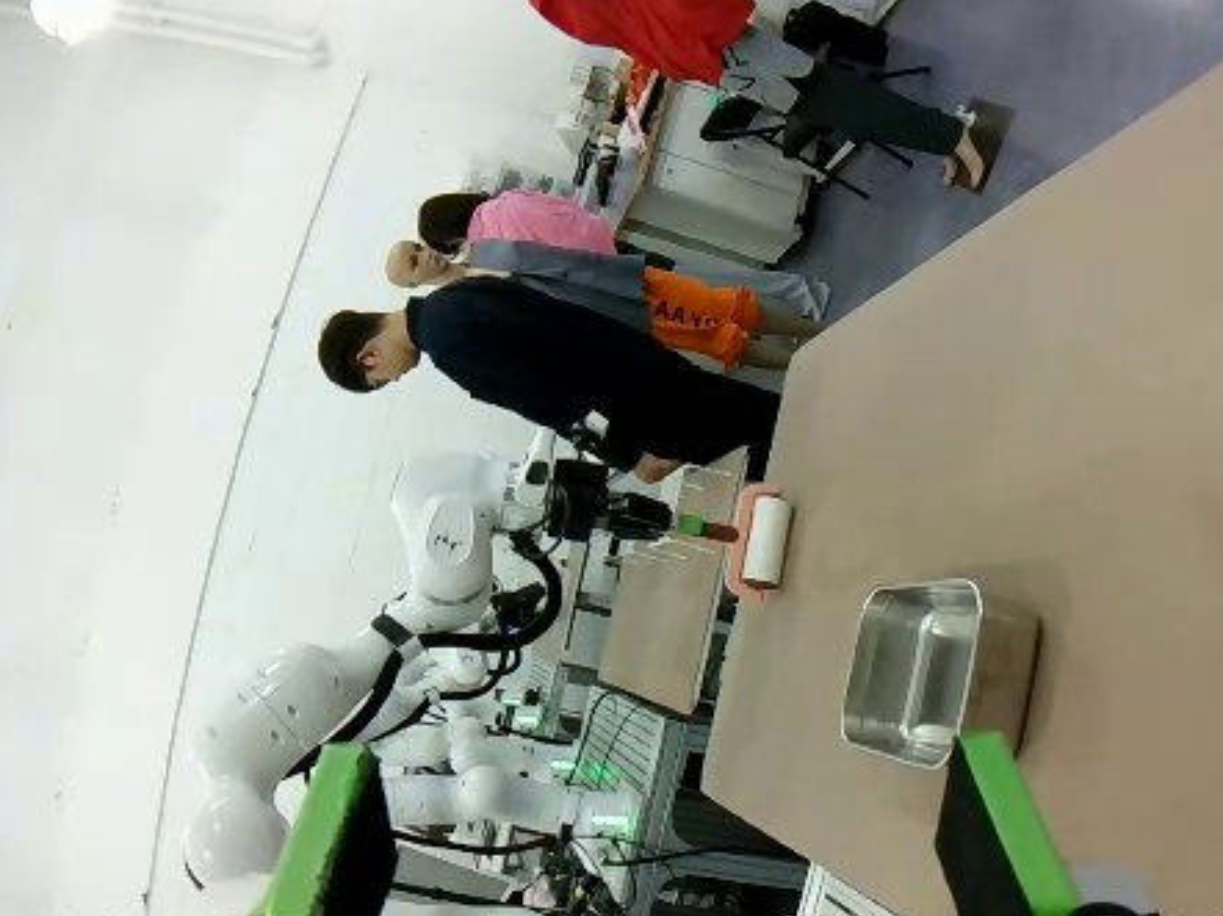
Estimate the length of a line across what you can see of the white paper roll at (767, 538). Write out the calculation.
Real size ≈ 10.6 cm
Endpoints: (759, 588), (774, 498)
Size in the image = √((774 - 759)² + (588 - 498)²) = 91 px
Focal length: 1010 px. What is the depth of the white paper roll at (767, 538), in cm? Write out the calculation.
Depth = focal length · real size / size in the image = 1010 · 10.6 / 91 = 117.6 cm
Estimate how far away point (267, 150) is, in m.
5.10
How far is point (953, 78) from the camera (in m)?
3.11
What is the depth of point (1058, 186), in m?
0.74
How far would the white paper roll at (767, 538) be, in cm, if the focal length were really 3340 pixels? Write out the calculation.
Depth = focal length · real size / size in the image = 3340 · 10.6 / 91 = 389.1 cm
